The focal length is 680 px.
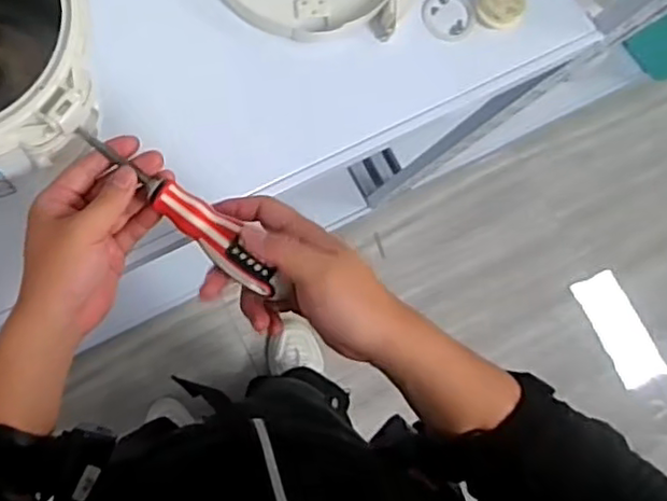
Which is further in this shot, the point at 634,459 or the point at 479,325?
the point at 479,325

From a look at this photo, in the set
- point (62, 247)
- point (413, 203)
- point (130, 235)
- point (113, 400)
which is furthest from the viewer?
point (413, 203)

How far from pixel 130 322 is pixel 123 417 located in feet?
0.731

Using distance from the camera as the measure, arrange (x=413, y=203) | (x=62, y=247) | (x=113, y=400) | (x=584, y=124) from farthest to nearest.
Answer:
1. (x=584, y=124)
2. (x=413, y=203)
3. (x=113, y=400)
4. (x=62, y=247)

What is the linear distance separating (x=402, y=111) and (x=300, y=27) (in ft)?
0.439

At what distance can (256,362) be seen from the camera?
1.569m

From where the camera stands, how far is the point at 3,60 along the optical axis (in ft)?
1.744

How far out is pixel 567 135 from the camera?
74.27 inches

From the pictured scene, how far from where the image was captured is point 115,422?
154.5cm

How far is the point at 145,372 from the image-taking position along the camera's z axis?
1.548 m

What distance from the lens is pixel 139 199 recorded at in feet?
1.563

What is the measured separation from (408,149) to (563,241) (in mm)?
525

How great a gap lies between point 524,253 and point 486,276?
0.106 meters

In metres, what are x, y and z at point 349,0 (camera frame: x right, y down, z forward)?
(0.014, -0.255, 0.702)

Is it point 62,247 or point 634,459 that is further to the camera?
point 634,459

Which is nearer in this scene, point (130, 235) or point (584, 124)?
point (130, 235)

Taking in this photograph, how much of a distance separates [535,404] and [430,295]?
123.3 centimetres

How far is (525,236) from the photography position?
180.5 cm

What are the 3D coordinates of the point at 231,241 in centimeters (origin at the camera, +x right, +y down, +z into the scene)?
(-6.8, -0.6, 44.7)

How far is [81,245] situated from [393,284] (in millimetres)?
1317

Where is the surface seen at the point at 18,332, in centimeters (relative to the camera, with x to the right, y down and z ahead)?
(-20.5, 5.5, 41.8)

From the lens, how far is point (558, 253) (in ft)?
5.987

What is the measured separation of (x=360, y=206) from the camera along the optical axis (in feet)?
5.065
